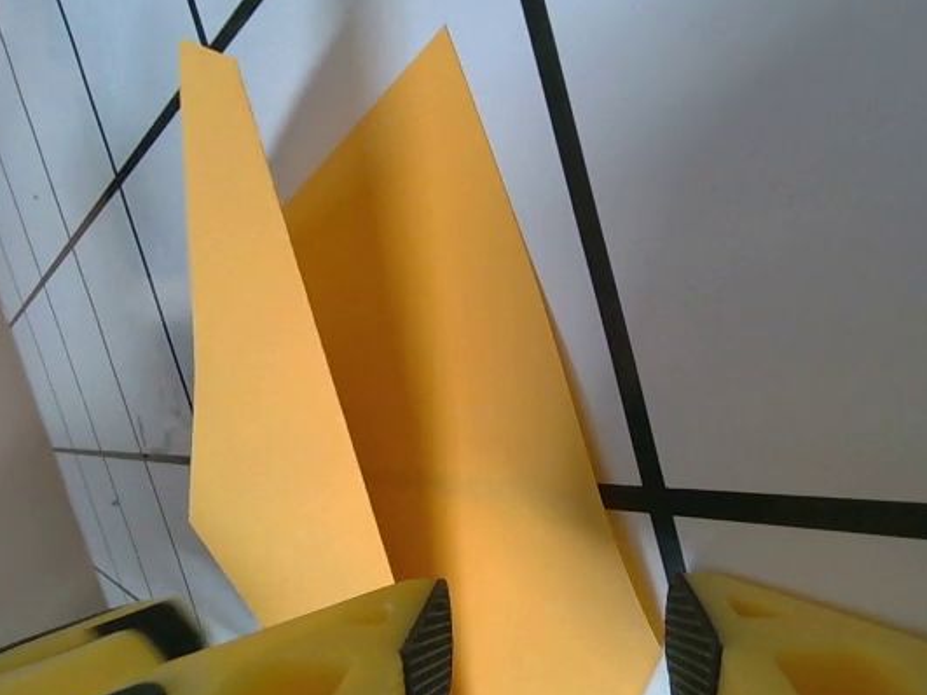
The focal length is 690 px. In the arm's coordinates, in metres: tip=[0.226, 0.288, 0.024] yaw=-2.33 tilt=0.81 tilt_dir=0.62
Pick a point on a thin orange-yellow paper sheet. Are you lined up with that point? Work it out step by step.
Thin orange-yellow paper sheet: at (418, 278)
Spot straight below the gripper: (615, 573)
Gap right in the picture ≈ -0.043 m
Gap up in the picture ≈ 0.038 m
Picture right, in the arm's axes = (cos(yaw), sin(yaw)) = (cos(-2.33), sin(-2.33)) = (-0.688, -0.725)
Picture up, in the arm's axes = (-sin(yaw), cos(yaw)) = (0.725, -0.688)
Move = gap right · picture right + gap up · picture up = -0.043 · (-0.688, -0.725) + 0.038 · (0.725, -0.688) = (0.057, 0.005) m
New position = tip + move = (0.226, 0.288) + (0.057, 0.005) = (0.283, 0.293) m
Distance to move = √(0.057² + 0.005²) = 0.057 m
Lined up (within 0.02 m)? 0.057 ≥ 0.02, so no
